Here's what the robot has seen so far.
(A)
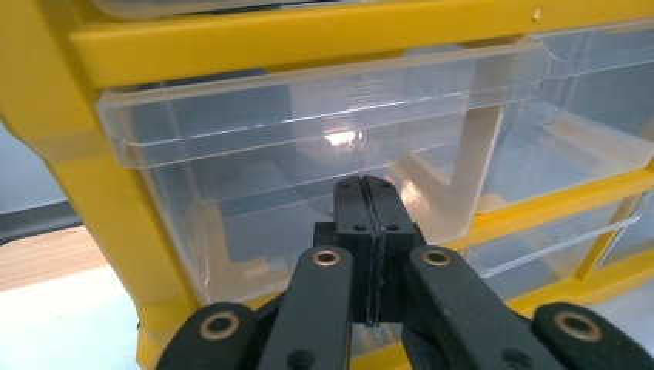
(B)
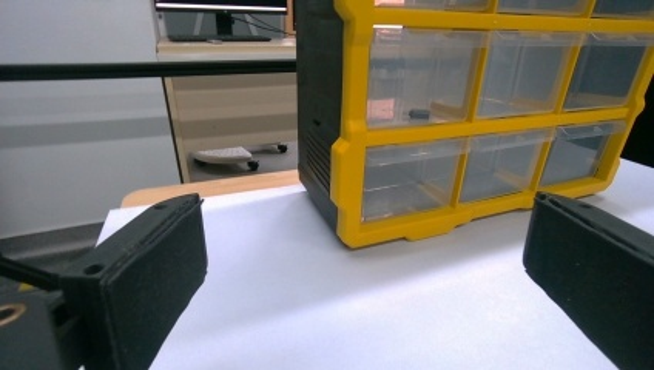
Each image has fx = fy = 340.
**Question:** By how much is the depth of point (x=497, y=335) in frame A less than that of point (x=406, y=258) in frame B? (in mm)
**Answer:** 270 mm.

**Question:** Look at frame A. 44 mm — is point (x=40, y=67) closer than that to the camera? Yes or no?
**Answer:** No.

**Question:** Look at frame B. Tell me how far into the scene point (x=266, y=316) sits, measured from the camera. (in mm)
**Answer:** 255 mm.

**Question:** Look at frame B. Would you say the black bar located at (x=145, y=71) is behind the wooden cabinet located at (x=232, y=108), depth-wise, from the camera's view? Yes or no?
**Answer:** No.

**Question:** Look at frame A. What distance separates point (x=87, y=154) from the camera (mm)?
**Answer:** 76 mm.

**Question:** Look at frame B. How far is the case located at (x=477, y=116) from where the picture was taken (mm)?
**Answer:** 327 mm.

